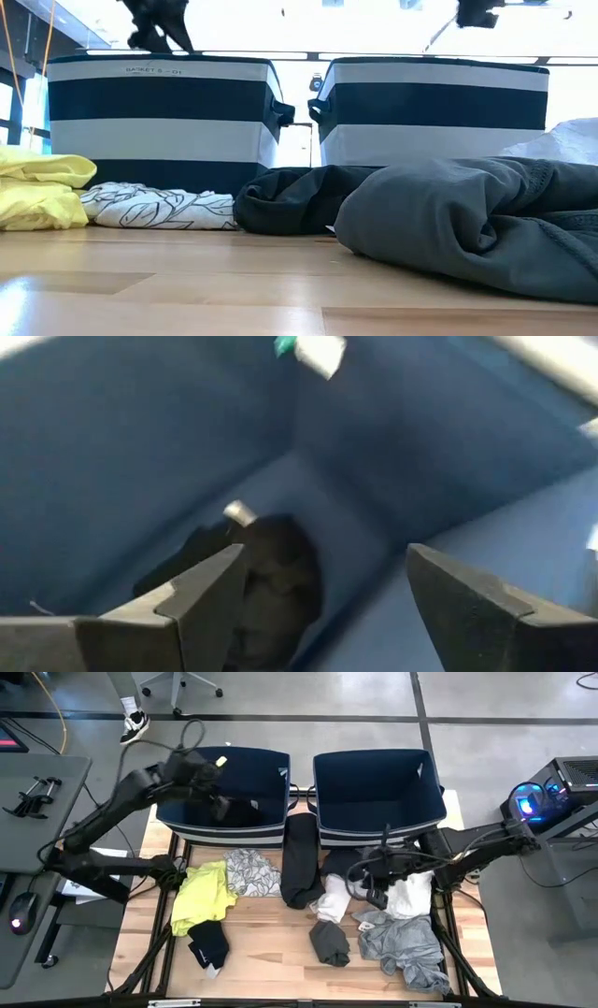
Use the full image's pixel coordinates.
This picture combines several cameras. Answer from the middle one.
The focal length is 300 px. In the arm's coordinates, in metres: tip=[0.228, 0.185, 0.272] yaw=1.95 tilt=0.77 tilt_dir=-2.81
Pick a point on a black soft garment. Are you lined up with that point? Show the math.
Black soft garment: at (271, 588)
Spot straight below the gripper: (302, 613)
Gap right in the image ≈ -0.033 m
Gap up in the image ≈ 0.021 m
Image right, in the arm's axes = (cos(yaw), sin(yaw)) = (cos(1.95), sin(1.95)) = (-0.370, 0.929)
Image up, in the arm's axes = (-sin(yaw), cos(yaw)) = (-0.929, -0.370)
Move = gap right · image right + gap up · image up = -0.033 · (-0.370, 0.929) + 0.021 · (-0.929, -0.370) = (-0.007, -0.038) m
New position = tip + move = (0.228, 0.185) + (-0.007, -0.038) = (0.221, 0.147) m
Distance to move = √((-0.007)² + (-0.038)²) = 0.039 m
Lined up (within 0.02 m)? 0.039 ≥ 0.02, so no
